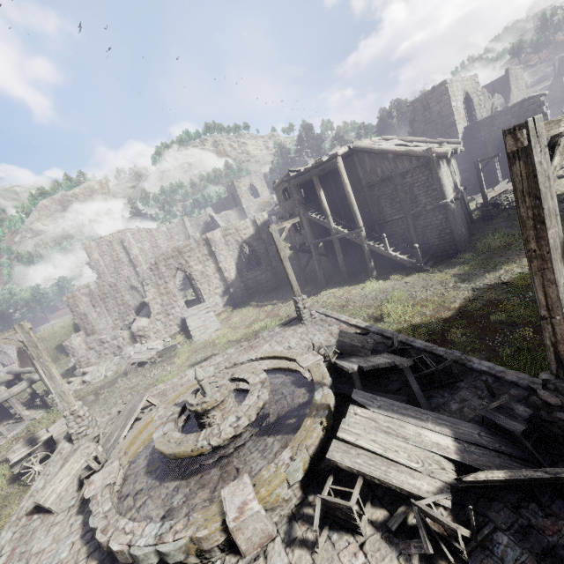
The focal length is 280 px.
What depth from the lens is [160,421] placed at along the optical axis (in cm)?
744

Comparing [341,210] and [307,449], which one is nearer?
[307,449]

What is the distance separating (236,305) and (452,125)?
88.9 feet

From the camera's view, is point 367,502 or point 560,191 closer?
point 367,502

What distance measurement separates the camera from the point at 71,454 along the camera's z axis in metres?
9.81

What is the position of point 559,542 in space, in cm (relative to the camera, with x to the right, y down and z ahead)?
(337, 316, 343)

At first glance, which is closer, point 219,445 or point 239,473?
point 239,473

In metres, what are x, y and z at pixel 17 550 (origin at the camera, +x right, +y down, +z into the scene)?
(-6.15, 6.23, 6.55)

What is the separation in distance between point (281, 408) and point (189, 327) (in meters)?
19.2

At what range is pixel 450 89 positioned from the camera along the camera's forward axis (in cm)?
2639

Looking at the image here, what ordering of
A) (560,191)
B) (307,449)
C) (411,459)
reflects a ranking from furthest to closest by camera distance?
(560,191) → (307,449) → (411,459)

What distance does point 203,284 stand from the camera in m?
26.9

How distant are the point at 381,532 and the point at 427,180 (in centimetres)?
1913

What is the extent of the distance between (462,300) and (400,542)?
456 inches

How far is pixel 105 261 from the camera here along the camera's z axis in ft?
136

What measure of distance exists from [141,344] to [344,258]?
19445 mm

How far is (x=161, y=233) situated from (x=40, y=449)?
3550cm

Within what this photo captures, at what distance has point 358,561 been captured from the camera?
13.0 ft

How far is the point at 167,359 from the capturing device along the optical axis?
21.0m

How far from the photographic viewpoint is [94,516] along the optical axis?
5.61 meters

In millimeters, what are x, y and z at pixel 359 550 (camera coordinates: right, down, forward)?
(1120, 3899, 4098)

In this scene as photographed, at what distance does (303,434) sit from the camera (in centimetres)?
560

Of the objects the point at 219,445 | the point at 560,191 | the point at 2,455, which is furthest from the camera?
the point at 560,191
